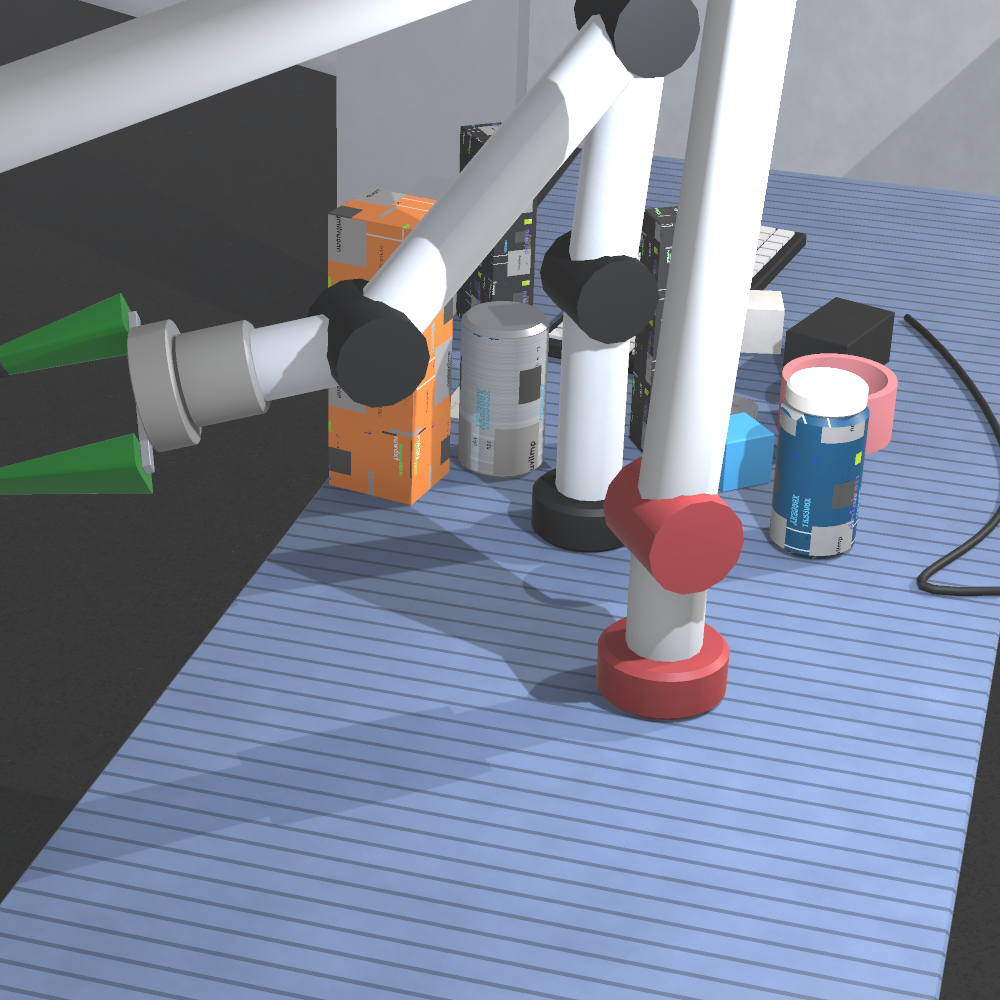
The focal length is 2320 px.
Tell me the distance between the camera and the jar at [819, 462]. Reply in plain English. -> The camera is 1.63 m from the jar at [819, 462].
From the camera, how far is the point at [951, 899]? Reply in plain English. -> Somewhere near 1.32 m.
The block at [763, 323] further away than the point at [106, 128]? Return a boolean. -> True
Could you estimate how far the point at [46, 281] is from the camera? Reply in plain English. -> Approximately 4.51 m.
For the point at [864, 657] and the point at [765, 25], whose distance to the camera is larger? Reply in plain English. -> the point at [864, 657]
